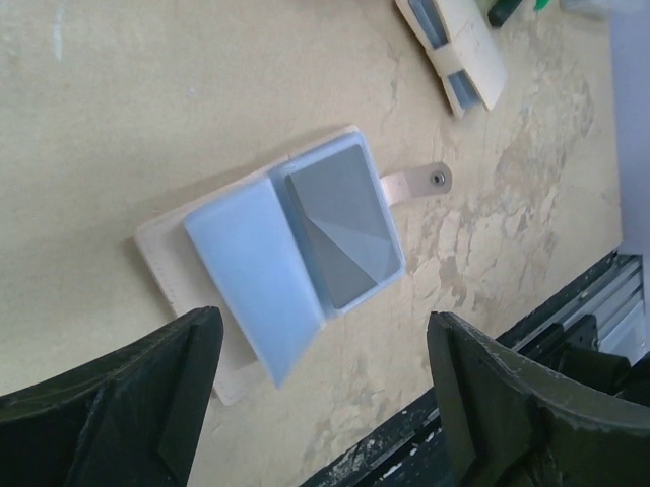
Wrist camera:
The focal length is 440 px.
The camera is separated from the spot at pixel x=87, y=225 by 7.8 inches.
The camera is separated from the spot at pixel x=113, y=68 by 7.9 inches.
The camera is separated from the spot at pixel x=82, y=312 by 7.8 inches.
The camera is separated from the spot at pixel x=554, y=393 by 3.0 inches.
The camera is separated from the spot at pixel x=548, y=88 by 17.9 inches.
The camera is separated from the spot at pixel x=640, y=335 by 25.8 inches.
